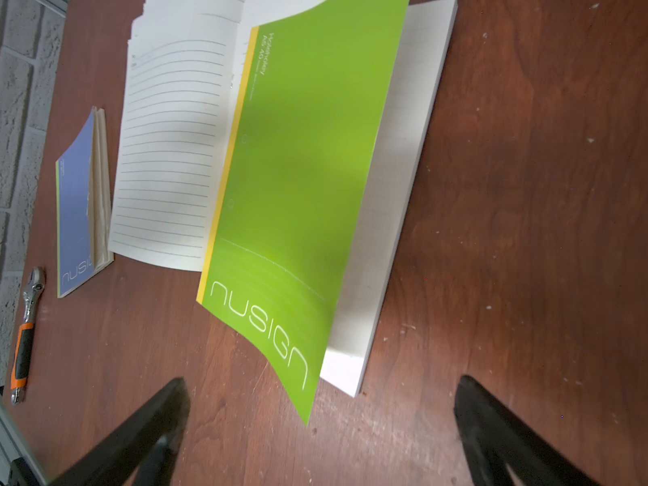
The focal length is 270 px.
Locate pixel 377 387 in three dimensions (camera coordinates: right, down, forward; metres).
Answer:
(0.030, 0.076, 0.155)

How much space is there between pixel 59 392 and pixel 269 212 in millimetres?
417

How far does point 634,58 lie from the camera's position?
112 mm

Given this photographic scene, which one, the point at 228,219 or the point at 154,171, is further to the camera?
the point at 154,171

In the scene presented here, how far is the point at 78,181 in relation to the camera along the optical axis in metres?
0.39

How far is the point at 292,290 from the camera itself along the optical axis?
0.17 meters

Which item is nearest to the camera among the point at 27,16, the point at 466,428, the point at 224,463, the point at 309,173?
the point at 466,428

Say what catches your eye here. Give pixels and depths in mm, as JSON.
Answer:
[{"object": "wrench", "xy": [28, 329], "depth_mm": 426}]

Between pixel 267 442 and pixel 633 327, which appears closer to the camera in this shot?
pixel 633 327

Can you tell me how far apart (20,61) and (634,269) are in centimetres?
86.4

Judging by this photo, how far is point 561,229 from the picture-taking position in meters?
0.12

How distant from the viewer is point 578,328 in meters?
0.12

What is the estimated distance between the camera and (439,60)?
147mm

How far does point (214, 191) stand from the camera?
9.06 inches

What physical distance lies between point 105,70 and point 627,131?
0.54 meters

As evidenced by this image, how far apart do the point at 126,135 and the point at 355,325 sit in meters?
0.31

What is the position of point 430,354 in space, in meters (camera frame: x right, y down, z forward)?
(0.056, 0.054, 0.143)

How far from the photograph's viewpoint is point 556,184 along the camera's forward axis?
0.12 m
